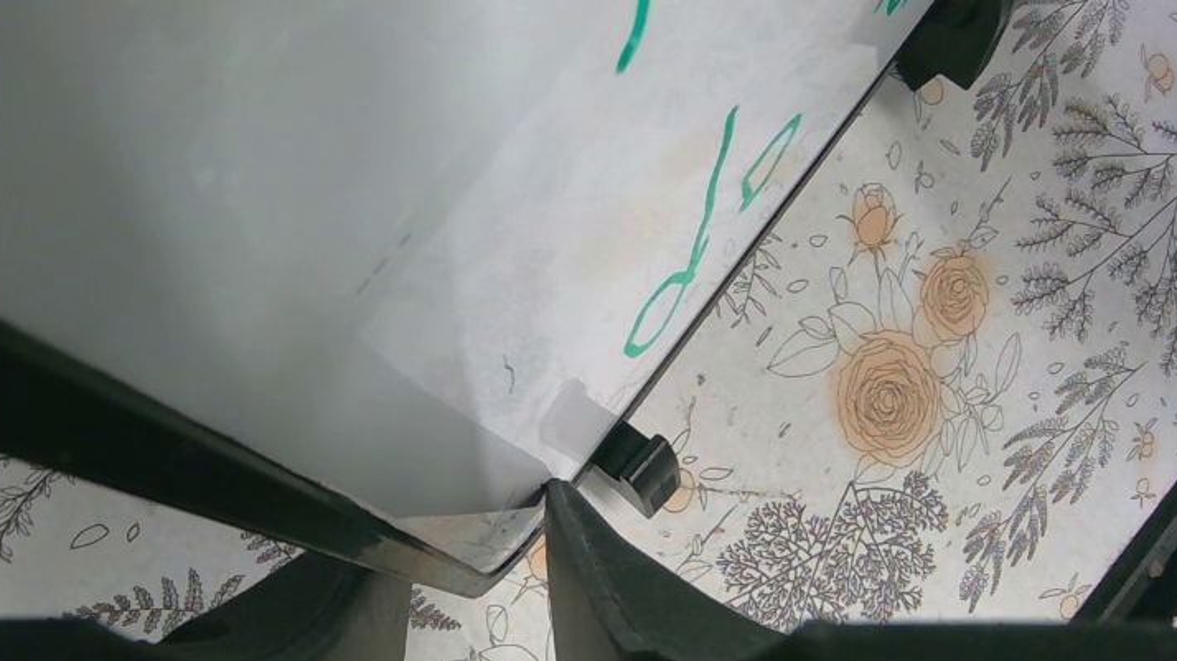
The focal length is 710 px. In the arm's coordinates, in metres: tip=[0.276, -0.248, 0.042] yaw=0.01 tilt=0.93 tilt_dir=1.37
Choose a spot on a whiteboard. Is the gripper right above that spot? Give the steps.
Whiteboard: at (375, 221)
Spot straight below the gripper: (482, 492)
Gap right in the picture ≈ -0.034 m
Gap up in the picture ≈ 0.028 m
Picture right, in the arm's axes = (cos(yaw), sin(yaw)) = (cos(0.01), sin(0.01)) = (1.000, 0.010)
Picture up, in the arm's axes = (-sin(yaw), cos(yaw)) = (-0.010, 1.000)
Move = gap right × picture right + gap up × picture up = -0.034 × (1.000, 0.010) + 0.028 × (-0.010, 1.000) = (-0.034, 0.028) m
New position = tip + move = (0.276, -0.248) + (-0.034, 0.028) = (0.242, -0.220) m
Distance to move = √((-0.034)² + 0.028²) = 0.044 m
Lined up (within 0.02 m)? 0.044 ≥ 0.02, so no
